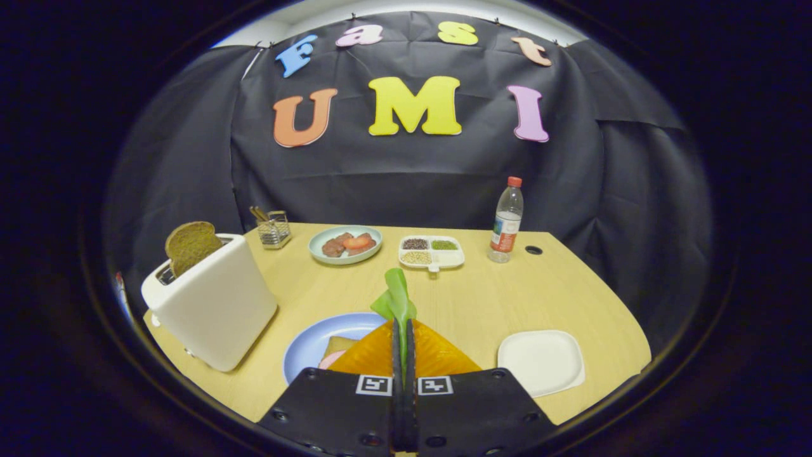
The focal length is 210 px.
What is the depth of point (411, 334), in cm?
11.4
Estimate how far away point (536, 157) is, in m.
0.68
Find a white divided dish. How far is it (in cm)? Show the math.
Location: (431, 252)
Edge pixels: (398, 254), (464, 254)
Apparent size = 464 - 398 = 66 px
Real size: about 16.6 cm
Distance from the camera = focal length * real size / apparent size = 210 * 16.6 / 66 = 52.8 cm
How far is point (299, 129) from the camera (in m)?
0.66
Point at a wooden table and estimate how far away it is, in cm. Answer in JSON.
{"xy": [507, 298], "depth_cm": 35.2}
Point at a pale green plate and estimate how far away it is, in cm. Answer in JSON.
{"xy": [346, 244], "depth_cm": 52.7}
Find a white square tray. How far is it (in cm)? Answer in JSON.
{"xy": [542, 362], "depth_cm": 18.2}
